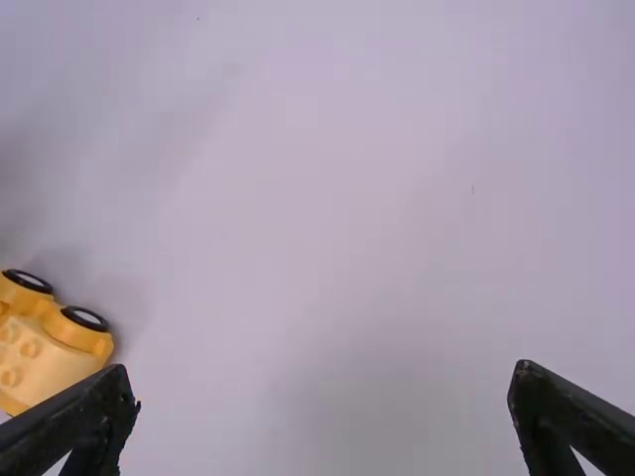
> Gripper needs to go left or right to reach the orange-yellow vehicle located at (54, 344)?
left
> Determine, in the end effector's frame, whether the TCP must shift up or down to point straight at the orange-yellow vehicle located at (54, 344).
down
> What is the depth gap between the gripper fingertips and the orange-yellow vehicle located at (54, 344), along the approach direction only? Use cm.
9.0 cm
